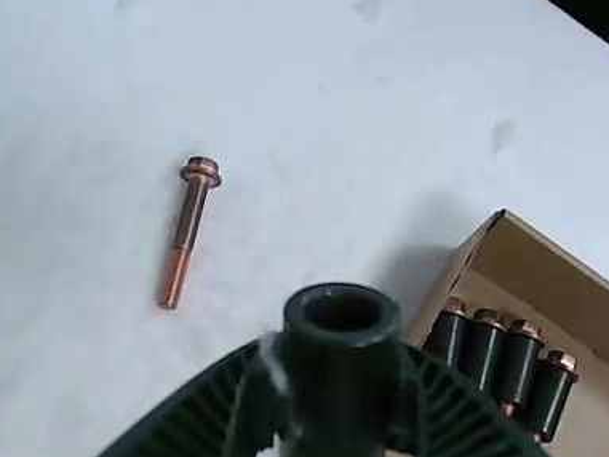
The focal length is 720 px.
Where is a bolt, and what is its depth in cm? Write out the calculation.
Pixel: (200, 171)
Edges: (177, 306), (204, 158)
Size in pixels = √((204 - 177)² + (306 - 158)²) = 150 px
Real size ≈ 7.5 cm
Depth = focal length × real size / size in pixels = 720 × 7.5 / 150 = 36.0 cm
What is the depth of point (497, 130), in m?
0.42
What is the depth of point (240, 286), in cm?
34.7
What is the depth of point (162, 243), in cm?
34.3
